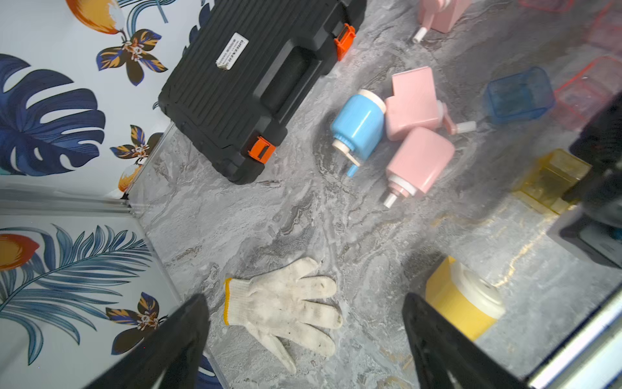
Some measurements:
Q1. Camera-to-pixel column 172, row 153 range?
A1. 51.9 centimetres.

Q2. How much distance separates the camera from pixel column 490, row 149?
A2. 29.7 centimetres.

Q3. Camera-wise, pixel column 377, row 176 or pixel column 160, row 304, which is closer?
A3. Pixel column 377, row 176.

